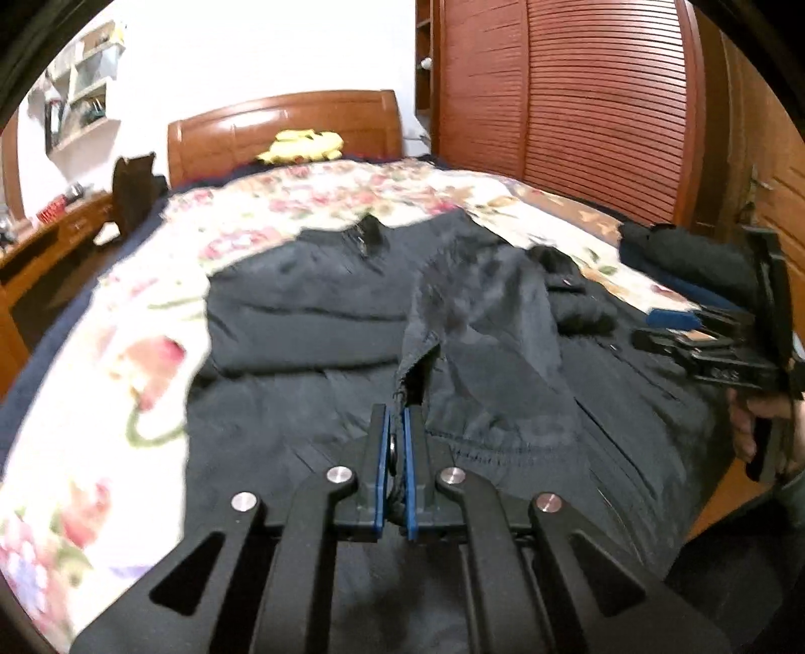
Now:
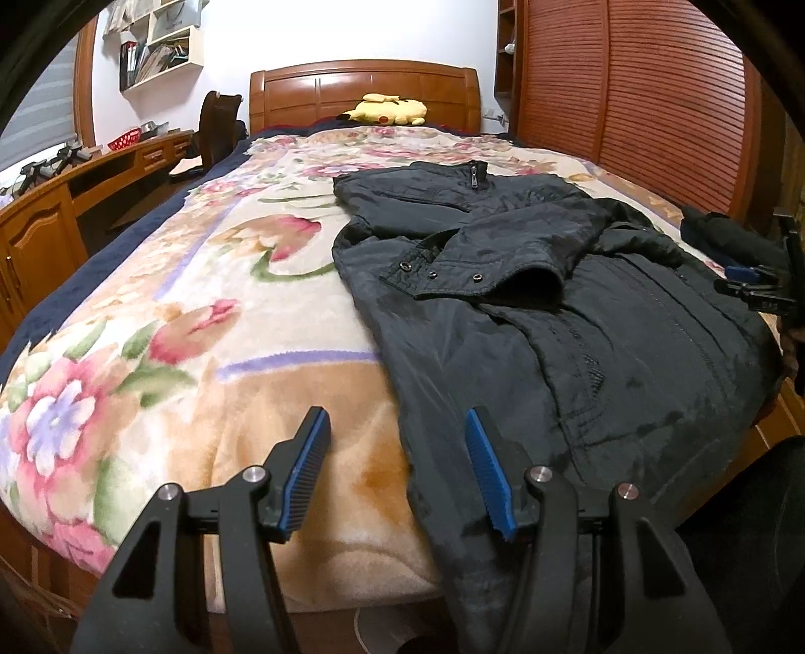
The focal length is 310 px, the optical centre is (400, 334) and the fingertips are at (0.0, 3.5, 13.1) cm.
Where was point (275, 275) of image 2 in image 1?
[140, 437]
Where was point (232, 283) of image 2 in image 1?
[110, 447]
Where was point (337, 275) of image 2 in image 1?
[183, 443]
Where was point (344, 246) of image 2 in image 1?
[193, 396]
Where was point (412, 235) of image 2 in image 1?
[260, 372]
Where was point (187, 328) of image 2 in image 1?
[83, 510]
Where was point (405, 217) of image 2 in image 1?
[253, 348]
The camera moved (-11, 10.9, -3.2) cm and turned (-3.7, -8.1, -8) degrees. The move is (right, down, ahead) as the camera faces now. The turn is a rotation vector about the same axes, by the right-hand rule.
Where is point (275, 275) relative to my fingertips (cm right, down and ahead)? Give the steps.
Same point in image 1: (140, 437)
Lens distortion: too large to triangulate
Depth ≈ 27.7 cm
Right of the camera ≈ -12.0 cm
Down from the camera ≈ -5.6 cm
From the fingertips = (right, down, depth) − fingertips = (-12.0, -5.6, 27.7) − (0.0, 3.5, 13.1) = (-12.0, -9.1, 14.6) cm
Is that point where the fingertips would close? no
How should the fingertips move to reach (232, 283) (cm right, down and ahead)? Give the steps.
Same point in image 1: (110, 447)
Lens distortion: too large to triangulate
Depth ≈ 26.1 cm
Right of the camera ≈ -16.1 cm
Down from the camera ≈ -4.9 cm
From the fingertips = (right, down, depth) − fingertips = (-16.1, -4.9, 26.1) − (0.0, 3.5, 13.1) = (-16.1, -8.4, 13.0) cm
Is that point where the fingertips would close? no
